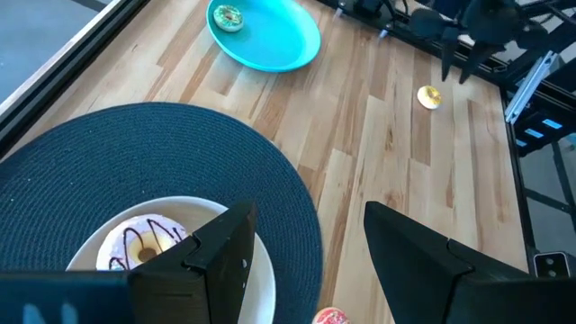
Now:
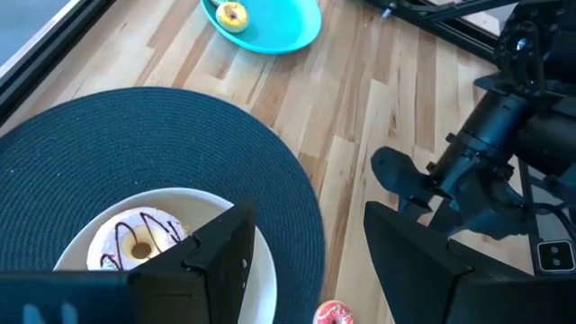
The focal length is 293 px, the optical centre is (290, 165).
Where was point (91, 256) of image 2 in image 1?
[100, 259]
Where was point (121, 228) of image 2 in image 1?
[128, 233]
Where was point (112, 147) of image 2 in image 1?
[121, 158]
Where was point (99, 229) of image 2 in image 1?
[108, 235]
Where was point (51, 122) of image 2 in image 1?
[66, 135]
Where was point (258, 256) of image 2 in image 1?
[258, 262]
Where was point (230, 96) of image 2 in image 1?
[234, 111]
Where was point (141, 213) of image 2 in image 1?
[148, 220]
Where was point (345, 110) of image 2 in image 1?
[343, 124]
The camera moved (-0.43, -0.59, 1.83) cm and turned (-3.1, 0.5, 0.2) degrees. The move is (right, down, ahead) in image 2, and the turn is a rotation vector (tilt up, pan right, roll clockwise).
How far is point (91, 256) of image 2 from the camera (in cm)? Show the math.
In image 1: (100, 259)
Lens distortion: small
With the camera's turn undone = (100, 259) rotated by (3.1, -0.5, -0.2) degrees = (100, 243)
Disparity in y = 243 − 256 = -13 px
Pixels from centre = 243 − 165 = 78 px
Depth = (focal length × move down − pixels from centre × move ahead) / disparity = (293 × (-0.59) − 78 × 1.83) / (-13) = (-172.87 − 142.74) / (-13) = -315.61 / (-13) = 24.3 cm
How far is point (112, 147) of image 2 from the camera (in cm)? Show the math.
In image 1: (121, 158)
Lens distortion: small
With the camera's turn undone = (121, 158) rotated by (3.1, -0.5, -0.2) degrees = (117, 143)
Disparity in x = 117 − 112 = 5 px, too small to triangulate
Estimated depth ≈ 33.5 cm
